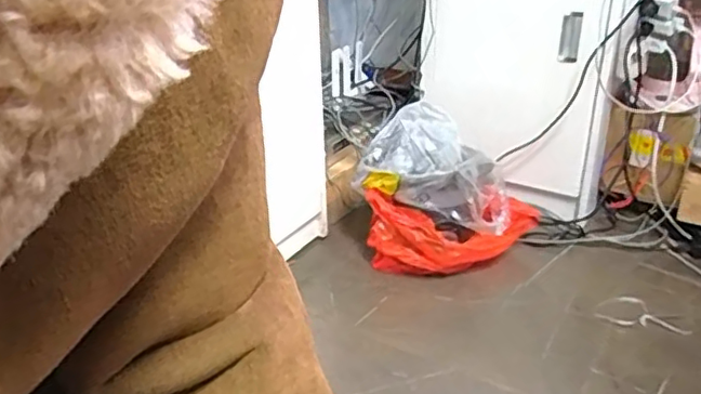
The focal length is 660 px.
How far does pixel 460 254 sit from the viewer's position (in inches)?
51.84

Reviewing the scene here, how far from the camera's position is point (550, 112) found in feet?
4.797

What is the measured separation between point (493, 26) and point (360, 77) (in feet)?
1.449

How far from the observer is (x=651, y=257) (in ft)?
4.629

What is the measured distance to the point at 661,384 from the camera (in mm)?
1083

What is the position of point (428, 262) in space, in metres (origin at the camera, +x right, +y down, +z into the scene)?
(0.157, 0.131, 1.325)

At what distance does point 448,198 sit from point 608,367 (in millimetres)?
408

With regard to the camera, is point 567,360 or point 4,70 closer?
point 4,70

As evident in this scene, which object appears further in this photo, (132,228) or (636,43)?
(636,43)

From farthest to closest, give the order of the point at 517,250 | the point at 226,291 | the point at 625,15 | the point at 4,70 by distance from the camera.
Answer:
the point at 517,250, the point at 625,15, the point at 226,291, the point at 4,70

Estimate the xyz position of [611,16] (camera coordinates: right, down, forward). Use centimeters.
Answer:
(52.6, -36.2, 133.2)

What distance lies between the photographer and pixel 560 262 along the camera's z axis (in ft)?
4.738

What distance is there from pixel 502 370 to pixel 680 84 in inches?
27.92

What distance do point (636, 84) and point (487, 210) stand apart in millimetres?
411

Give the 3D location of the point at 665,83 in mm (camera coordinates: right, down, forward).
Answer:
(659, -236, 1384)

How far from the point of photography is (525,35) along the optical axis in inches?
56.02

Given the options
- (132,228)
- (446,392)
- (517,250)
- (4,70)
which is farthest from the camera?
(517,250)

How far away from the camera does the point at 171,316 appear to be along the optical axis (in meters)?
0.275

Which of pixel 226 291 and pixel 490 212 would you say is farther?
pixel 490 212

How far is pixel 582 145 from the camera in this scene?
4.781 ft

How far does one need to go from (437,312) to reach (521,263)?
279 mm

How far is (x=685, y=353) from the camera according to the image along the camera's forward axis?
3.822ft

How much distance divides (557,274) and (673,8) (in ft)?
1.893
